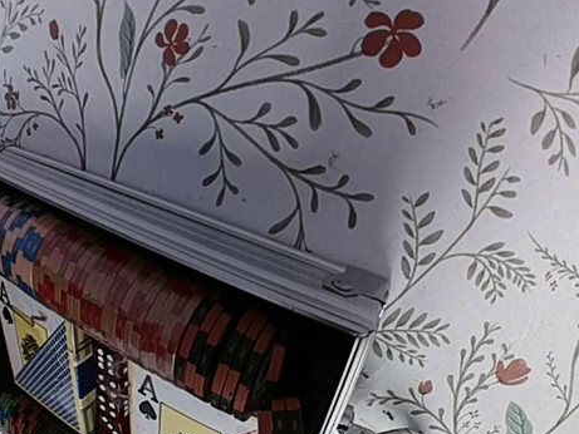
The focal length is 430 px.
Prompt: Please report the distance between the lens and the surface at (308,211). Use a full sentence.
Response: The z-distance from the camera to the surface at (308,211) is 5.5 inches.

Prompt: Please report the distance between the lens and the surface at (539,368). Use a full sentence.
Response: The z-distance from the camera to the surface at (539,368) is 4.9 inches.

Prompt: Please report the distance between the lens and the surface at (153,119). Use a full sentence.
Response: The z-distance from the camera to the surface at (153,119) is 6.0 inches.

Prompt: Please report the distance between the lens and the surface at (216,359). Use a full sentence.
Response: The z-distance from the camera to the surface at (216,359) is 4.6 inches.

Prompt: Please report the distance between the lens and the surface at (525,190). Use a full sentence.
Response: The z-distance from the camera to the surface at (525,190) is 4.4 inches.

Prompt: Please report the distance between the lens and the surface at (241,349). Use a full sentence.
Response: The z-distance from the camera to the surface at (241,349) is 4.6 inches.

